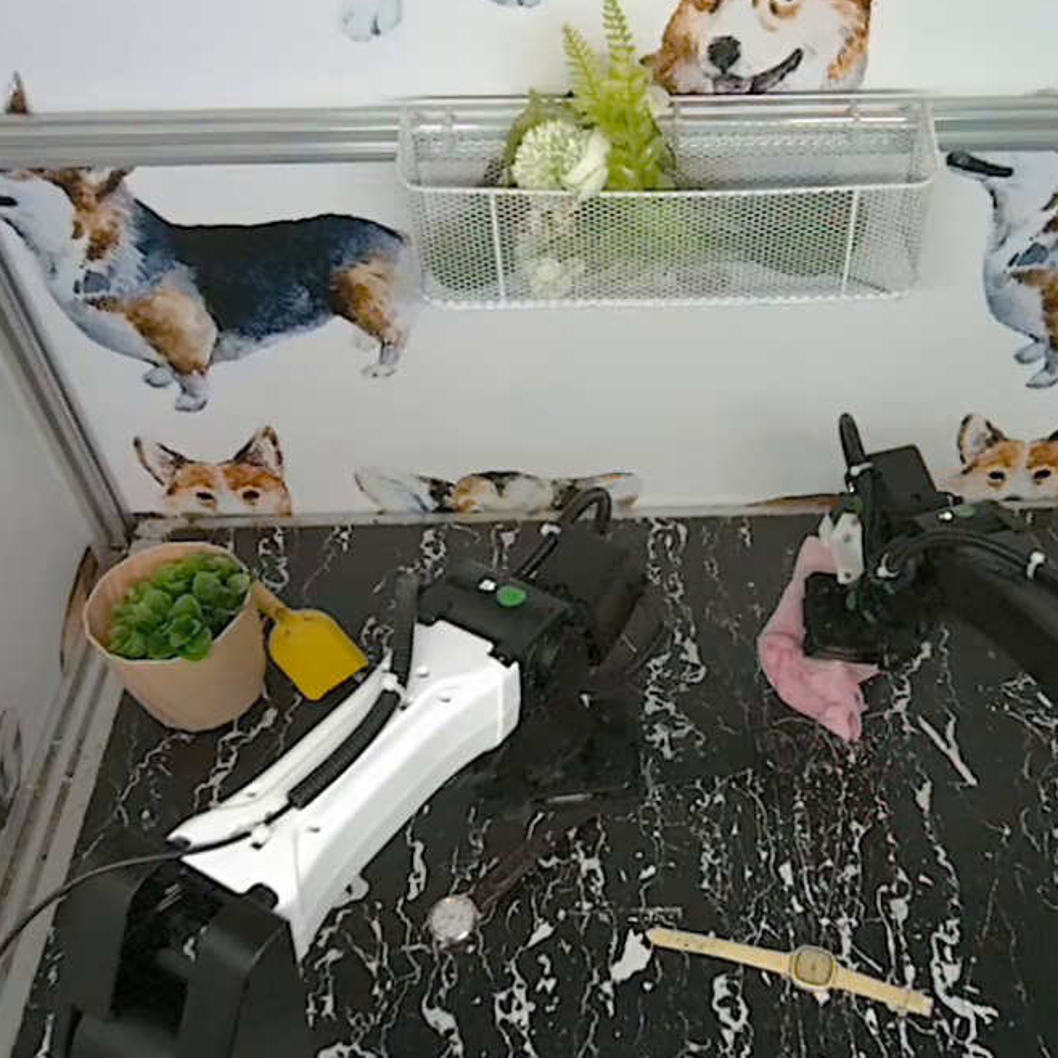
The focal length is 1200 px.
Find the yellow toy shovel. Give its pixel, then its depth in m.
(317, 658), 1.118 m
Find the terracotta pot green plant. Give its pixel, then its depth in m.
(182, 627), 0.966 m
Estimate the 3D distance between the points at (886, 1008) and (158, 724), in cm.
66.8
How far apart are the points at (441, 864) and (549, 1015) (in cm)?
15.8
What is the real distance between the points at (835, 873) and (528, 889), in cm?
25.0
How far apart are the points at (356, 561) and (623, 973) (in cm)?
51.4
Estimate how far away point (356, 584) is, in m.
1.19
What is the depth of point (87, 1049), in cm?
49.9
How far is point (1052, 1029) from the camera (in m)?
0.90
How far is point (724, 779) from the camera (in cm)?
103.9
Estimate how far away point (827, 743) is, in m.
1.06
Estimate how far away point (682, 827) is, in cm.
101.0
